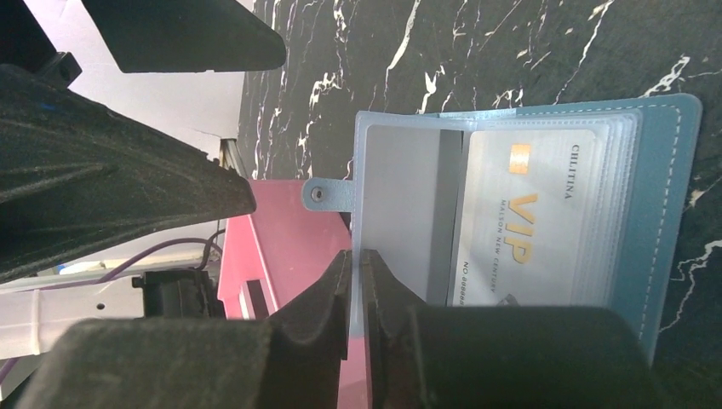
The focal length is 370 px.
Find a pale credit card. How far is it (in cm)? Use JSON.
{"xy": [530, 187], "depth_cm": 13.5}
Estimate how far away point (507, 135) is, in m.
0.142
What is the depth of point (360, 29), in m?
0.253
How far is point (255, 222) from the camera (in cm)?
25.0
